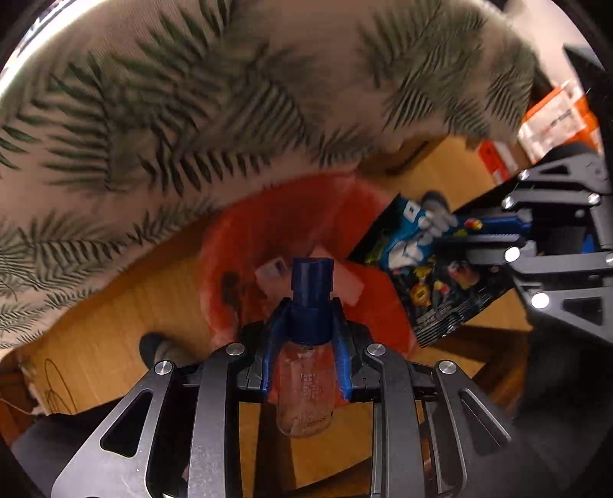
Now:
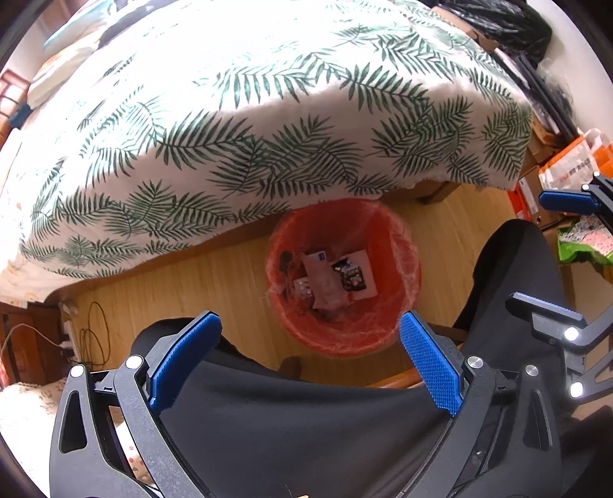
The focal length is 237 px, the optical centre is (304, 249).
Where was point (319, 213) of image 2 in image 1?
[268, 207]
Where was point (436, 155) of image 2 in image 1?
[439, 95]
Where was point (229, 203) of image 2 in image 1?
[109, 219]
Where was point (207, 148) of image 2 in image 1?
[25, 119]
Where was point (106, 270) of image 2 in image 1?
[25, 335]
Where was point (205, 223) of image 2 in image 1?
[90, 258]
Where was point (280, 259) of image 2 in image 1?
[220, 287]
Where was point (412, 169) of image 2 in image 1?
[408, 115]
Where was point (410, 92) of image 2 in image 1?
out of view
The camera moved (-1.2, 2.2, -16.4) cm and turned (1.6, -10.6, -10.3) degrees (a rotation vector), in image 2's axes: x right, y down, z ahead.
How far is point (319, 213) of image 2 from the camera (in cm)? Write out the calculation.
Same point in image 1: (268, 207)
Lens distortion: small
Without the rotation = (268, 207) rotated by (-1.6, 10.6, 10.3) degrees = (319, 212)
Shift in y = 212 - 213 = -1 px, too small to triangulate
Depth by eye ≈ 47.8 cm
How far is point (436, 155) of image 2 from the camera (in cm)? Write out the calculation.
Same point in image 1: (439, 95)
Lens distortion: too large to triangulate
Depth by eye ≈ 31.6 cm
